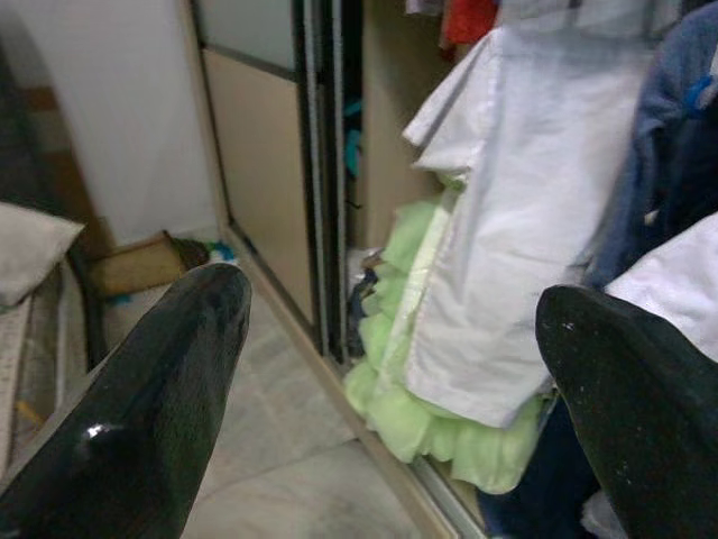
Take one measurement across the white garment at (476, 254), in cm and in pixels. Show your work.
Real size ~ 47.6 cm
Opposite edges: (426, 400), (553, 32)
Size in pixels = sqrt((553 - 426)**2 + (400 - 32)**2) = 389 px
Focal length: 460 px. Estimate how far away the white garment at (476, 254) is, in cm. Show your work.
Distance from the camera = focal length * real size / size in pixels = 460 * 47.6 / 389 = 56.3 cm
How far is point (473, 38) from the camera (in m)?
0.54
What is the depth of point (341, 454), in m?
0.98
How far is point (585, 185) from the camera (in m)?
0.54
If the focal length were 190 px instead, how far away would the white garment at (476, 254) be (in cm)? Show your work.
Distance from the camera = focal length * real size / size in pixels = 190 * 47.6 / 389 = 23.2 cm
